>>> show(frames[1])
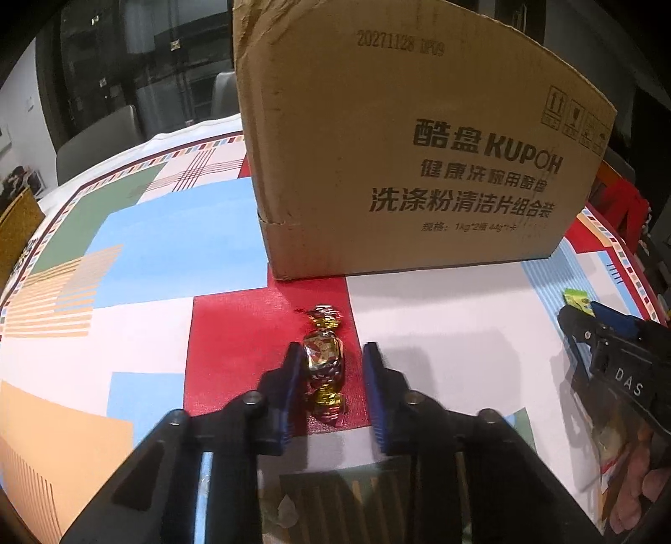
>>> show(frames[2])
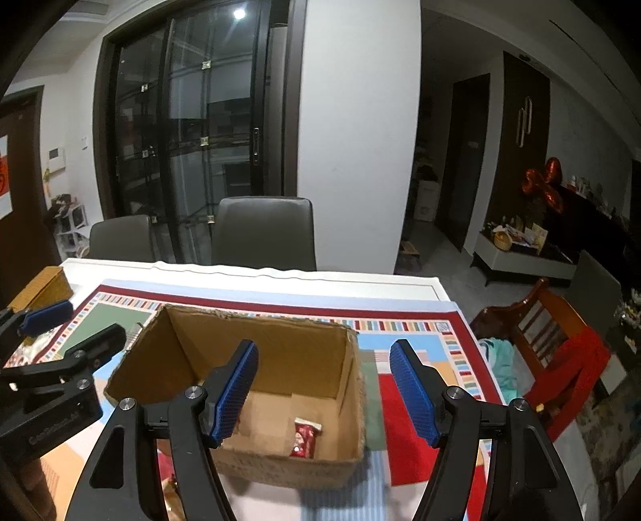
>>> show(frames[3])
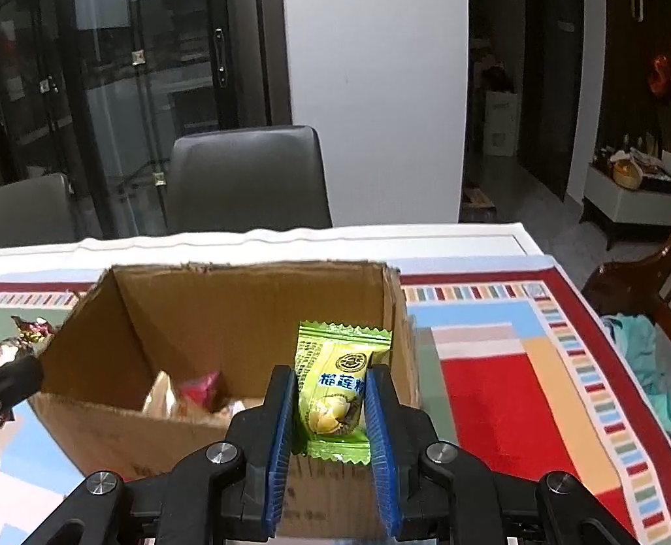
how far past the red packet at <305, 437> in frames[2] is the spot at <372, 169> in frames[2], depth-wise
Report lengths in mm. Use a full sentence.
The spot at <372, 169> in frames[2] is more remote from the camera than the red packet at <305, 437> in frames[2] by 925 mm.
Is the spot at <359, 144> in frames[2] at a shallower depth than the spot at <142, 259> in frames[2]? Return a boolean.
False
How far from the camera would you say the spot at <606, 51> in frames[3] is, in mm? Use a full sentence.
The photo places the spot at <606, 51> in frames[3] at a depth of 1650 mm.
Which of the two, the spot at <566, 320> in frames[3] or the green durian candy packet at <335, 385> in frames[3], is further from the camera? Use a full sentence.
Depth comparison of the spot at <566, 320> in frames[3] and the green durian candy packet at <335, 385> in frames[3]: the farther is the spot at <566, 320> in frames[3].
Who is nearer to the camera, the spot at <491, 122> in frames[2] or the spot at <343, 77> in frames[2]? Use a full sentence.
In the comparison between the spot at <491, 122> in frames[2] and the spot at <343, 77> in frames[2], the closer to the camera is the spot at <343, 77> in frames[2].
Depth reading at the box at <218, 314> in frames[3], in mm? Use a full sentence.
The distance between the lens and the box at <218, 314> in frames[3] is 316 mm.
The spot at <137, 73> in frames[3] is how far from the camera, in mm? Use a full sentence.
The spot at <137, 73> in frames[3] appears at a camera distance of 1278 mm.
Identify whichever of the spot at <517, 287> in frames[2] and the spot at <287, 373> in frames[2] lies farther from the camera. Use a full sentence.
Between the spot at <517, 287> in frames[2] and the spot at <287, 373> in frames[2], the one lying at greater depth is the spot at <517, 287> in frames[2].
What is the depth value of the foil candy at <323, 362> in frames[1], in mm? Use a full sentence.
In camera coordinates, the foil candy at <323, 362> in frames[1] has a depth of 111 mm.
